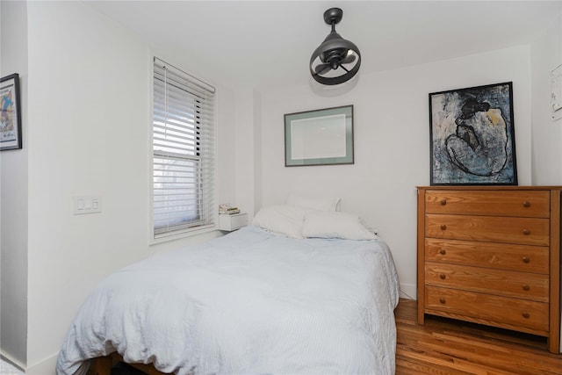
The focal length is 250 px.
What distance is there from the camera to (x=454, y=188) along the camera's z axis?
6.24ft

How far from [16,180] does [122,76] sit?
38.8 inches

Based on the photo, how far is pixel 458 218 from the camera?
6.24ft

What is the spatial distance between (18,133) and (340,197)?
104 inches

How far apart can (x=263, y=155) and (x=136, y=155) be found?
1576mm

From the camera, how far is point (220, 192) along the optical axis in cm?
295

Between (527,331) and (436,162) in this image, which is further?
(436,162)

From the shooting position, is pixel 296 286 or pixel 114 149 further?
pixel 114 149

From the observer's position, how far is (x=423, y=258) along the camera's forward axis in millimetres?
2008

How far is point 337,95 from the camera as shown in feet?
9.34

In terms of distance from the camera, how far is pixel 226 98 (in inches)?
121

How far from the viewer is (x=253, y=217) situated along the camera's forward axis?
3.09m

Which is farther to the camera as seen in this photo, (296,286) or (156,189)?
(156,189)

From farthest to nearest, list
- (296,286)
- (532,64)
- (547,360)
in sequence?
(532,64) > (547,360) > (296,286)

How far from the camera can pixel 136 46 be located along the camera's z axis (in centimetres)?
202

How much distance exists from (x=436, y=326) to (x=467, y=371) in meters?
0.54

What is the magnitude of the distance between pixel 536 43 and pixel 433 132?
0.99 m

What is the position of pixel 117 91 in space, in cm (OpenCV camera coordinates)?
(-124, -72, 188)

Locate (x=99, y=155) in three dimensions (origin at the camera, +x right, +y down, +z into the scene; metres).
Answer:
(-1.28, -0.23, 1.76)

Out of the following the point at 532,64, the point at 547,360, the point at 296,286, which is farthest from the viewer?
the point at 532,64

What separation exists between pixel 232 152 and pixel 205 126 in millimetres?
476

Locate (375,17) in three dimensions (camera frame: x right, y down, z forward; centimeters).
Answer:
(68, -123, 180)

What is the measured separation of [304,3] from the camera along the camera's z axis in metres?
1.66
